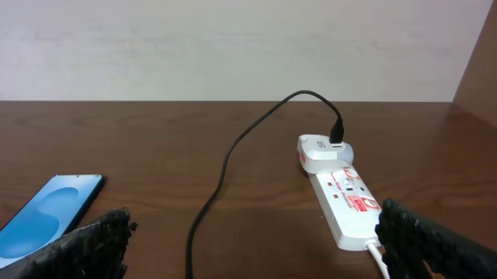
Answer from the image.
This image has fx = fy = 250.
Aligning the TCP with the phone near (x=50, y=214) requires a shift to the left.
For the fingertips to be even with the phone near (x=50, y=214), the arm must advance 15.7 centimeters.
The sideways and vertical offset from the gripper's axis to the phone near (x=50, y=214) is 23.2 centimeters left and 13.3 centimeters down.
